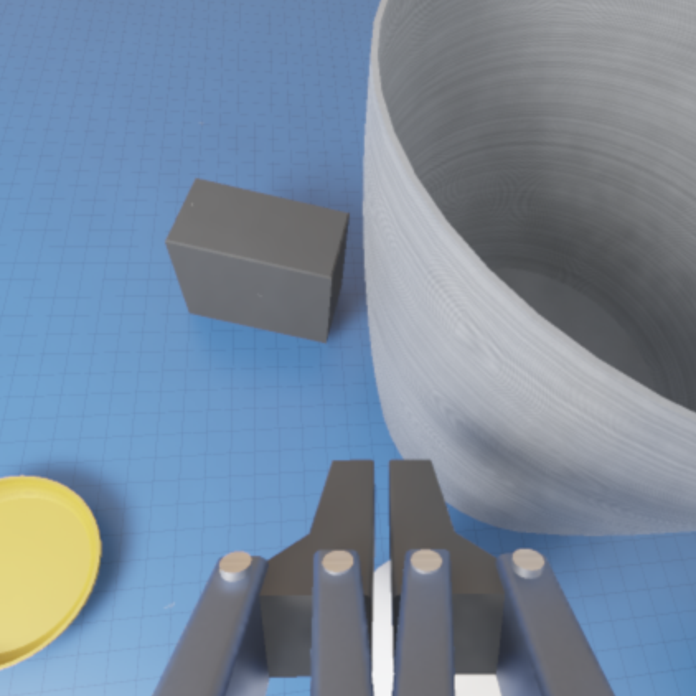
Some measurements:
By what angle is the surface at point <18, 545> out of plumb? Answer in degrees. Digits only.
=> 90
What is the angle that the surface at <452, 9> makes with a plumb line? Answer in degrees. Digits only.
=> 4
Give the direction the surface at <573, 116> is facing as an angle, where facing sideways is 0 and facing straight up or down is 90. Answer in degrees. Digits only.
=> 8
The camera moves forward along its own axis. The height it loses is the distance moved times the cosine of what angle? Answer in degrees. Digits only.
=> 30
